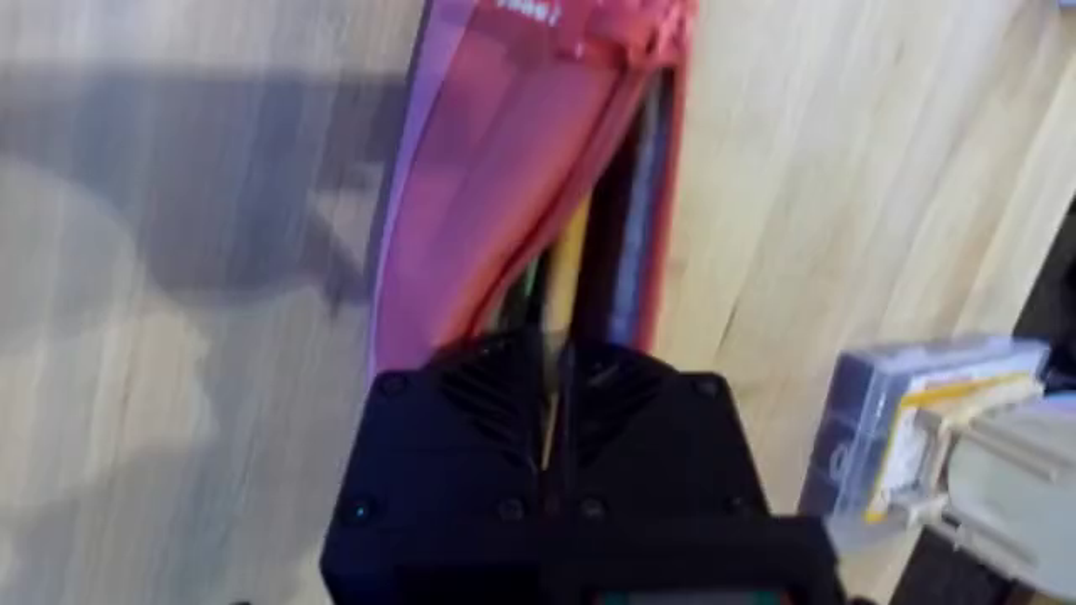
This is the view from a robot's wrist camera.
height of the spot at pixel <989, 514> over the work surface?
Measured up from the work surface, the spot at pixel <989, 514> is at 7.6 cm.
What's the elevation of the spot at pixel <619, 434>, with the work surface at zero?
Measured up from the work surface, the spot at pixel <619, 434> is at 16.3 cm.
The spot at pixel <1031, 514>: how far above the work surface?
Measured up from the work surface, the spot at pixel <1031, 514> is at 9.5 cm.
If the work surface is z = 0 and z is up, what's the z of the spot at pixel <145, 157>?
The spot at pixel <145, 157> is 0.0 cm above the work surface.
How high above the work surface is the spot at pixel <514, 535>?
The spot at pixel <514, 535> is 17.8 cm above the work surface.
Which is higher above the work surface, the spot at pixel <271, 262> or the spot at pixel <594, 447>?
The one that's higher is the spot at pixel <594, 447>.
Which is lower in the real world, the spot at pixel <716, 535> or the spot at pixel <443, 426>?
The one that's lower is the spot at pixel <443, 426>.
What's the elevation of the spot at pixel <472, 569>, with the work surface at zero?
Measured up from the work surface, the spot at pixel <472, 569> is at 17.9 cm.
